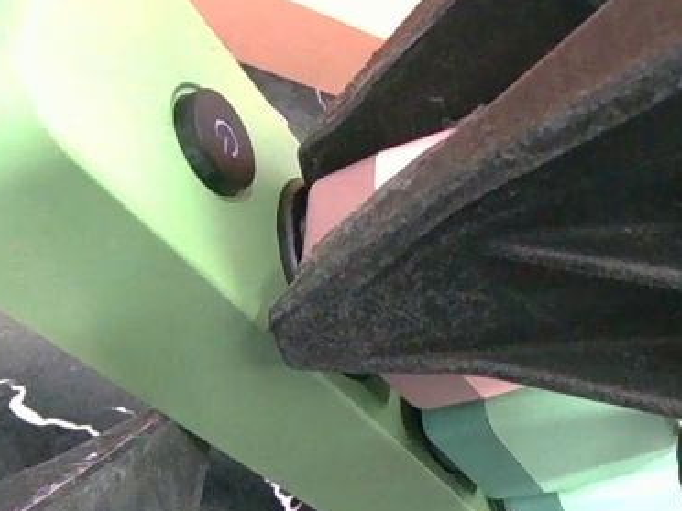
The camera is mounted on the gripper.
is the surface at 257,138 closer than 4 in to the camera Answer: no
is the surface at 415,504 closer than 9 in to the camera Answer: yes
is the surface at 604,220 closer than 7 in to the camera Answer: yes
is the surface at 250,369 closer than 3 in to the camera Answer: no
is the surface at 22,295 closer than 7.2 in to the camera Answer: yes
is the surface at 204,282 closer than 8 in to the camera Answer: yes
